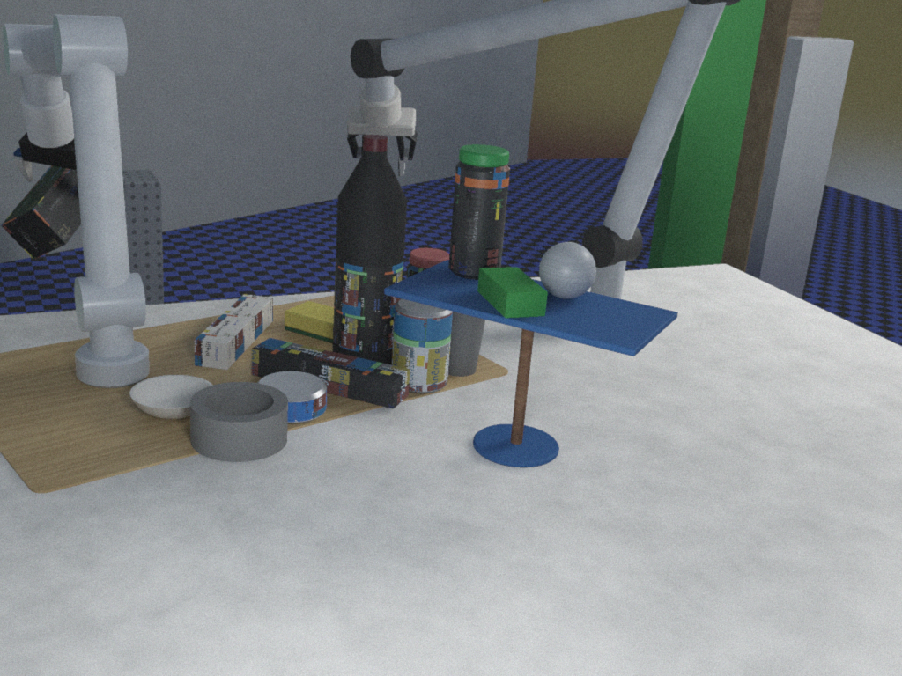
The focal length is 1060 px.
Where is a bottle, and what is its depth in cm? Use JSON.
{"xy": [368, 255], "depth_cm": 131.9}
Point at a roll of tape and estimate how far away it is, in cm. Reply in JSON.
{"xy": [239, 429], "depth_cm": 113.6}
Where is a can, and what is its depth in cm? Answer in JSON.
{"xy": [299, 394], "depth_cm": 124.0}
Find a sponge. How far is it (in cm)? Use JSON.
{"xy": [311, 320], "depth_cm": 149.9}
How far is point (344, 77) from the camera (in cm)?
512.8
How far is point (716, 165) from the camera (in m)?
3.256
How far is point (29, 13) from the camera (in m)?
3.813
